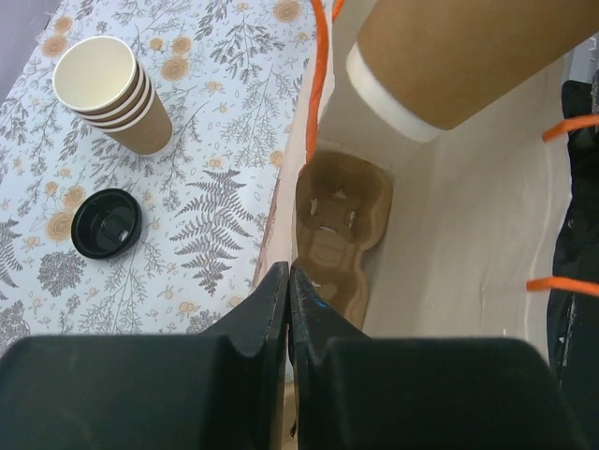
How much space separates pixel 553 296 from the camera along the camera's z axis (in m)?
0.39

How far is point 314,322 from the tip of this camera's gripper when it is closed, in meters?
0.06

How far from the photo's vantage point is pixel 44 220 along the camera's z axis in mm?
472

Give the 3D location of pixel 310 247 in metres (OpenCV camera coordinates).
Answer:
(0.019, 0.020, 0.383)

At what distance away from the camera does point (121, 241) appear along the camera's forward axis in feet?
1.47

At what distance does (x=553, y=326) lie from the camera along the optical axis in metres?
0.38

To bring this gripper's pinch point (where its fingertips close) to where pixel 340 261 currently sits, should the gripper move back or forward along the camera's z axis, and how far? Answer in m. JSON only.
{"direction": "forward", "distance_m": 0.232}

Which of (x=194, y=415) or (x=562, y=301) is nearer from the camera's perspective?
(x=194, y=415)

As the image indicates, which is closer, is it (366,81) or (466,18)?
(466,18)

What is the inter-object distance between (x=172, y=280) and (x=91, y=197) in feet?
0.49

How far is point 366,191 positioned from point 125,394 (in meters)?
0.38

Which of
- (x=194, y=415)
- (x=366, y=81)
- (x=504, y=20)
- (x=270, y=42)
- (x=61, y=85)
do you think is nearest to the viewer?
(x=194, y=415)

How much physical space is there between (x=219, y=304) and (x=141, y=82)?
253 millimetres

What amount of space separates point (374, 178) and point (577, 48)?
0.35 meters

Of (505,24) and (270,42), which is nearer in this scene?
(505,24)

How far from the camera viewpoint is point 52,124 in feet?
1.68

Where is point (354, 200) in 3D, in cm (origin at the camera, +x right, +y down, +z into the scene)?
(6.7, -3.1, 39.9)

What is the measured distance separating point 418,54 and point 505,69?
0.108 feet

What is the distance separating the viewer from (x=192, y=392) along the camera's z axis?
0.03 metres

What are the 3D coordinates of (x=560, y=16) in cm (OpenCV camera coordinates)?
(8.8, -6.9, 11.9)

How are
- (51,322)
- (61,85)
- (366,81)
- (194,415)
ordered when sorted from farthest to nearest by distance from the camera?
(51,322), (61,85), (366,81), (194,415)

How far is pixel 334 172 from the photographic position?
15.31 inches

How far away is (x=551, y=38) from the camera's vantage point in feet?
0.41

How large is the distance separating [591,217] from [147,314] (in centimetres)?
51.6

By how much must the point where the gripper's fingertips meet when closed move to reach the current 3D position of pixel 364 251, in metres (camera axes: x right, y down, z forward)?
(0.078, 0.007, 0.238)

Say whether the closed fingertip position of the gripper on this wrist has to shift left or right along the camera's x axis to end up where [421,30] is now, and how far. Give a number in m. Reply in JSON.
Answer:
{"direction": "right", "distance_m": 0.052}

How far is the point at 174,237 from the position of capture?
44.9 centimetres
